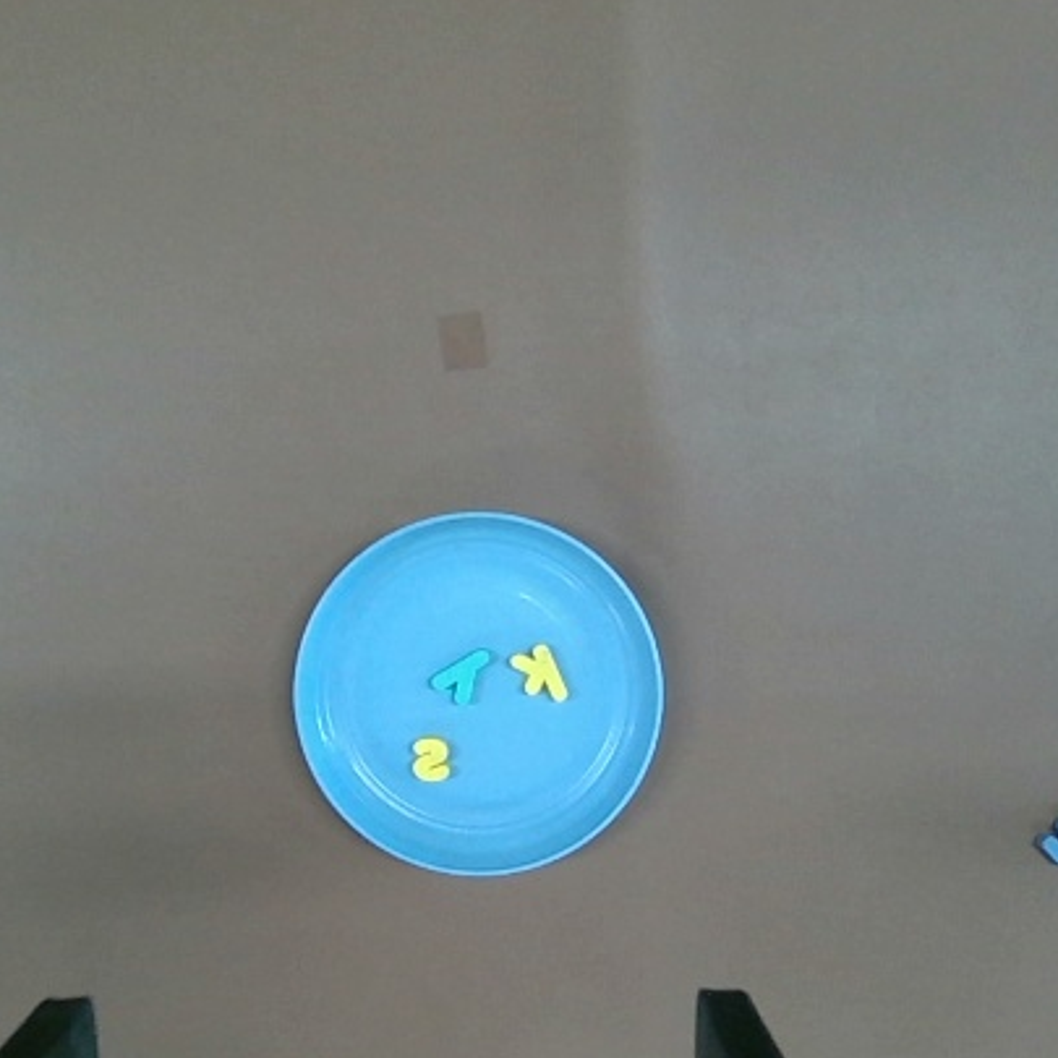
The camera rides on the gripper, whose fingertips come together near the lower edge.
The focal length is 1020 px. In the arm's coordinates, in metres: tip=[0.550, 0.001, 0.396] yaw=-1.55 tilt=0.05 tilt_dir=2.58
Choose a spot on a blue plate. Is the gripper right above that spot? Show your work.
Blue plate: at (476, 670)
Spot straight below the gripper: (467, 649)
Error right in the image ~ 0.005 m
Error up in the image ~ -0.011 m
Image right, in the arm's axes = (cos(yaw), sin(yaw)) = (cos(-1.55), sin(-1.55)) = (0.021, -1.000)
Image up, in the arm's axes = (-sin(yaw), cos(yaw)) = (1.000, 0.021)
Move = error right * image right + error up * image up = 0.005 * (0.021, -1.000) + (-0.011) * (1.000, 0.021) = (-0.011, -0.005) m
Goal = tip + move = (0.550, 0.001) + (-0.011, -0.005) = (0.539, -0.004) m
Distance to move = sqrt((-0.011)**2 + (-0.005)**2) = 0.012 m
Lined up (within 0.02 m)? 0.012 < 0.02, so yes
